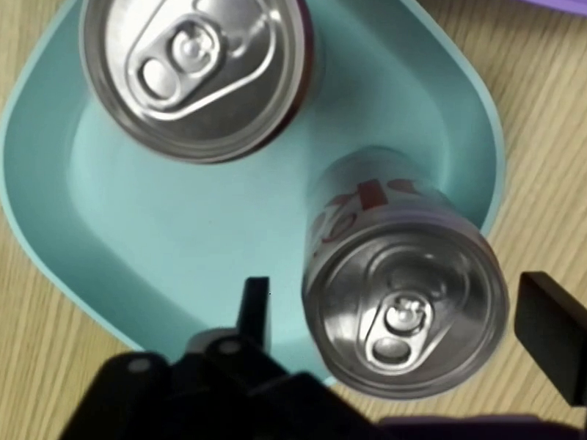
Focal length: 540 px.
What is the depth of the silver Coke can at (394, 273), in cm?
14.3
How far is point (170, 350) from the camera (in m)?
0.25
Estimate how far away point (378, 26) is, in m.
0.22
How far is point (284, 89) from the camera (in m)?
0.13
